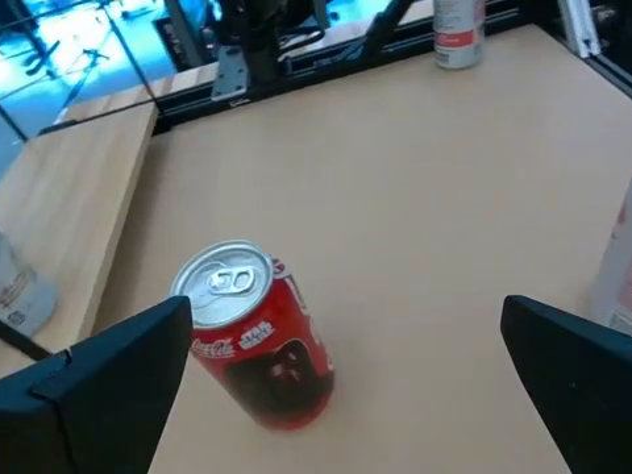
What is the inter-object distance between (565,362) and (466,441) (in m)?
0.202

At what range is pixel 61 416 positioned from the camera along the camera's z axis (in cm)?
5.9

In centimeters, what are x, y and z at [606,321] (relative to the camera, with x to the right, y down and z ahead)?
(18.3, 5.4, 27.0)

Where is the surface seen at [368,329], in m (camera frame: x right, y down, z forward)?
(0.040, 0.071, 0.327)

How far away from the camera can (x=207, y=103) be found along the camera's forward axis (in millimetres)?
633

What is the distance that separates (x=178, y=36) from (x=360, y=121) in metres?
1.785

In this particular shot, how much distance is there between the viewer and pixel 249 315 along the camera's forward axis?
0.202m

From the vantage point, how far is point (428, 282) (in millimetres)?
344

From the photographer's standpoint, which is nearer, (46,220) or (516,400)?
(516,400)

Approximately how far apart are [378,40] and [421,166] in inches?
10.19

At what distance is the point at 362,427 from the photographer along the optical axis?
0.277m

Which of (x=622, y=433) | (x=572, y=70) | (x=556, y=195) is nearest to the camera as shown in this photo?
(x=622, y=433)

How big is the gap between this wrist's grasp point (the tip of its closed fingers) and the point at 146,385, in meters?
0.050

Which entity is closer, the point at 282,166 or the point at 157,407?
the point at 157,407

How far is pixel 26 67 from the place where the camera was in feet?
11.498

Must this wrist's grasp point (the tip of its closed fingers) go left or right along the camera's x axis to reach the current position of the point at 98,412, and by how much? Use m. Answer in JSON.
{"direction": "left", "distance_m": 0.043}

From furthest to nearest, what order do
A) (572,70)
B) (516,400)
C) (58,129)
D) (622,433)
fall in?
1. (58,129)
2. (572,70)
3. (516,400)
4. (622,433)

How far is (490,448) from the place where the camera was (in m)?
0.251

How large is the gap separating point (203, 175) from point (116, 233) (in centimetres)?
15.4

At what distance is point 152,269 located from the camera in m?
0.436

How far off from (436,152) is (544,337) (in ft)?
1.294

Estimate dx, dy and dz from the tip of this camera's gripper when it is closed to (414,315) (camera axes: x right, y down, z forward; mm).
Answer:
(67, 39, 217)

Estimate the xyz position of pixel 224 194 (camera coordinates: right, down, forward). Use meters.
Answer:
(-0.107, -0.050, 0.499)

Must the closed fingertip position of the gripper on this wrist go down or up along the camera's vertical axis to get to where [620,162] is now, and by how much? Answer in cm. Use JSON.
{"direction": "up", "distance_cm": 8.7}

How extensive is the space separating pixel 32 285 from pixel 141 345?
31.5 cm

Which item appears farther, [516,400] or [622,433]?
[516,400]

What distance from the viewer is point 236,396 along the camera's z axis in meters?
0.245
